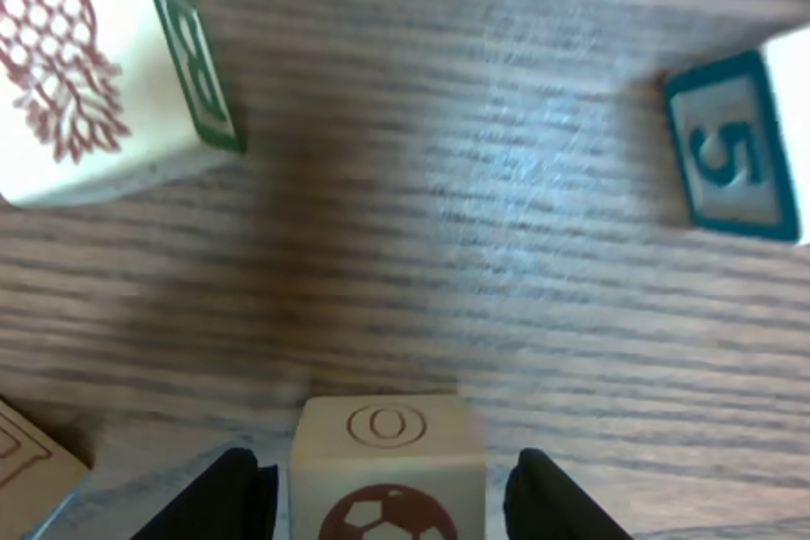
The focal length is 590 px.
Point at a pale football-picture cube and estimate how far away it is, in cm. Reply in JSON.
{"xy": [388, 457], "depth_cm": 9.0}
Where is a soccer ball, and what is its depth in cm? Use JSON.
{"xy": [388, 539], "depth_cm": 8.9}
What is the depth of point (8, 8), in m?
0.079
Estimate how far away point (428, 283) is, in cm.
11.4
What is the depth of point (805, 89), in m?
0.078
